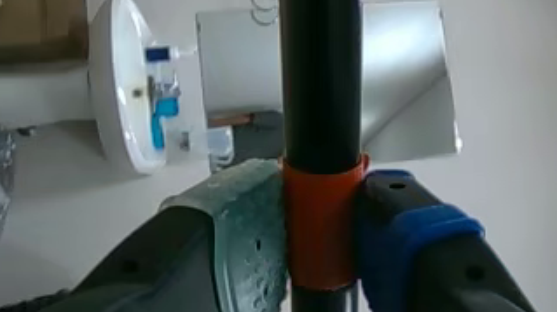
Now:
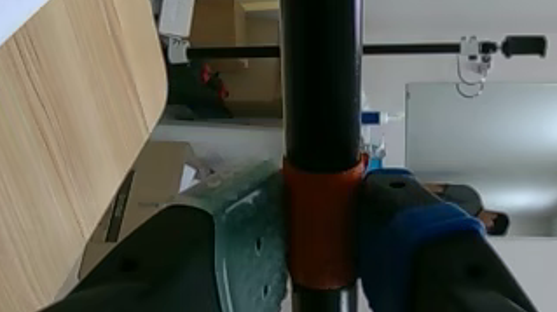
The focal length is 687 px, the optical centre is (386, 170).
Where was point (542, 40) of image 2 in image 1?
out of view
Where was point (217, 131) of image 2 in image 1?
out of view
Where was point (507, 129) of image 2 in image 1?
hidden
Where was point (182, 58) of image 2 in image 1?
out of view
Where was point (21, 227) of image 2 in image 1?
out of view
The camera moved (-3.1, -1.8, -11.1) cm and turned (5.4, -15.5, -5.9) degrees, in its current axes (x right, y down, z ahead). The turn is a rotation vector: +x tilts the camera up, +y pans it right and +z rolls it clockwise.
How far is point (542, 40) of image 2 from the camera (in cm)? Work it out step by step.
Match in image 1: out of view, so can't triangulate
Depth ≈ 120.6 cm
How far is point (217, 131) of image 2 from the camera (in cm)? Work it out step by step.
Match in image 1: out of view, so can't triangulate
Depth ≈ 248.5 cm
